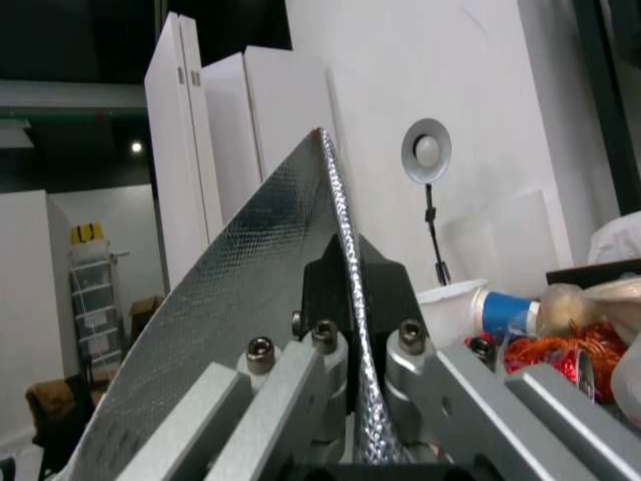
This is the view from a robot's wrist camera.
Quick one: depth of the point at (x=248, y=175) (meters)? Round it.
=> 1.44
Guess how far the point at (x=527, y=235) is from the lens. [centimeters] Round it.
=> 83
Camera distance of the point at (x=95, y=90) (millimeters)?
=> 4247
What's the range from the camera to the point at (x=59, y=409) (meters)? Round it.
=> 2.14
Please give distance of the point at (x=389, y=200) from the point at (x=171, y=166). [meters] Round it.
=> 0.90
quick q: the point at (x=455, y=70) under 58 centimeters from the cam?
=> No.
